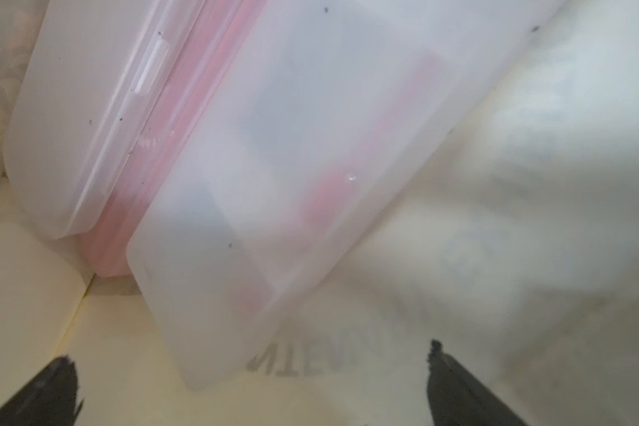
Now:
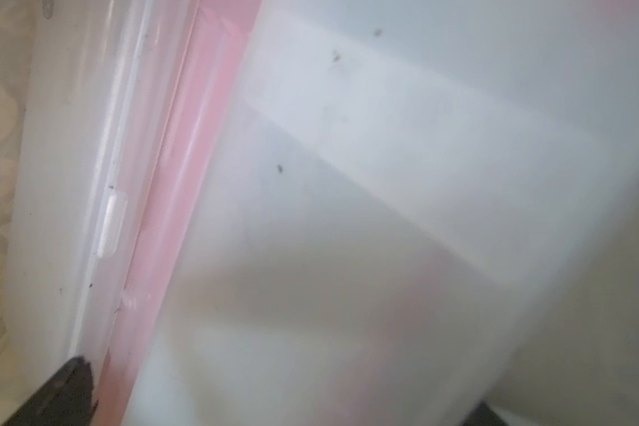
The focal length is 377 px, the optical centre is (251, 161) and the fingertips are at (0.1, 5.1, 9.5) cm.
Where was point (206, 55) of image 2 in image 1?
out of view
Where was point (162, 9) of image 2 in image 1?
out of view
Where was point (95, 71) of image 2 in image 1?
out of view
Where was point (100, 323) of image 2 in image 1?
[115, 161]
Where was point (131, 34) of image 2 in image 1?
out of view
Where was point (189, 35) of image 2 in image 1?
out of view
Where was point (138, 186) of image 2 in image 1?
[176, 40]
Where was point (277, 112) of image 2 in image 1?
out of view
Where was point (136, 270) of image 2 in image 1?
[158, 115]
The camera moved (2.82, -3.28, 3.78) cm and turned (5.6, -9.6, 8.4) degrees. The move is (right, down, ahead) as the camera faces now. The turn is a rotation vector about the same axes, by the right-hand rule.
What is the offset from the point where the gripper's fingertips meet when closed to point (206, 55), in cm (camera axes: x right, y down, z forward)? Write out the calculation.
In image 1: out of view, so can't triangulate
Estimated depth ≈ 11.0 cm
Right of the camera ≈ -1.3 cm
Down from the camera ≈ -2.9 cm
From the fingertips = (right, down, depth) - fingertips = (-1.3, -2.9, 11.0) - (0.1, 5.1, 9.5) = (-1.4, -8.0, 1.5) cm
Between the fingers? no
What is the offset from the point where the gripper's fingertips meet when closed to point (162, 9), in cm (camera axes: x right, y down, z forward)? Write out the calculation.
In image 1: out of view, so can't triangulate
Estimated depth ≈ 10.6 cm
Right of the camera ≈ -2.5 cm
Down from the camera ≈ -4.0 cm
From the fingertips = (right, down, depth) - fingertips = (-2.5, -4.0, 10.6) - (0.1, 5.1, 9.5) = (-2.6, -9.1, 1.1) cm
Between the fingers? no
